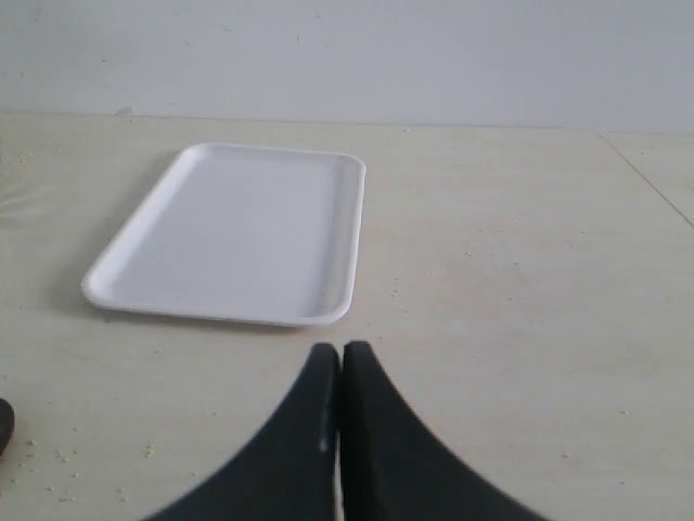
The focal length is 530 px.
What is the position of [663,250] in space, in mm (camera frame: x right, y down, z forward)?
(284, 11, 482)

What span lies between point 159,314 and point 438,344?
0.195 metres

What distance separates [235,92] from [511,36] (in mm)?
328

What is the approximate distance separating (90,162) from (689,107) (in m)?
0.711

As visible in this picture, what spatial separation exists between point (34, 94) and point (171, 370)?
1.555ft

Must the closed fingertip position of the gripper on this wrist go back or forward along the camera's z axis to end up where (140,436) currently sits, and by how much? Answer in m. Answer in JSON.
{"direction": "forward", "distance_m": 0.180}

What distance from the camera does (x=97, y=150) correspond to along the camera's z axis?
57.8 cm

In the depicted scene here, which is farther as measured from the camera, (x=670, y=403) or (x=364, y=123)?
(x=364, y=123)

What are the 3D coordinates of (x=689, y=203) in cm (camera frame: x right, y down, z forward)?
(35.6, -3.5, 55.8)

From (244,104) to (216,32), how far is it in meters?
0.089

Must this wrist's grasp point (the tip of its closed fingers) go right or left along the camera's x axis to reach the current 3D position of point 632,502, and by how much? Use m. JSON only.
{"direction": "right", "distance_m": 0.153}

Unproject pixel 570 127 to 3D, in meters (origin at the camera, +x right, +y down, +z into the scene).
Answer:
(0.290, -0.141, 0.691)

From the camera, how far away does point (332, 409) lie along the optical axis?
89 millimetres

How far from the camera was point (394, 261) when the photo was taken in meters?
0.447

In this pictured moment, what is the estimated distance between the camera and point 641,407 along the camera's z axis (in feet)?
1.104

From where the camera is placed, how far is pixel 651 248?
1.588 feet

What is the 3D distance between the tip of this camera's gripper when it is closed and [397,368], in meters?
0.240

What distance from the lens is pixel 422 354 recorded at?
363 millimetres

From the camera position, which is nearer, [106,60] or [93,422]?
[93,422]

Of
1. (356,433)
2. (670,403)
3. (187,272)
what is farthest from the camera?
(187,272)

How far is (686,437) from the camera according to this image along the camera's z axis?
31.9 centimetres

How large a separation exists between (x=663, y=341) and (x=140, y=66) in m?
0.590

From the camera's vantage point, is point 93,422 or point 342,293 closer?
point 93,422

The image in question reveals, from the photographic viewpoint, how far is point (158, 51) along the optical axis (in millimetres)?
616

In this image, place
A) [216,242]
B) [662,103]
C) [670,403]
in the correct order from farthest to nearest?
[662,103] > [216,242] > [670,403]

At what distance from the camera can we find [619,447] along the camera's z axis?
311 mm

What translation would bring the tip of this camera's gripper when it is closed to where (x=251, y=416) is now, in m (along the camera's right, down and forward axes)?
(-0.054, 0.073, 0.195)
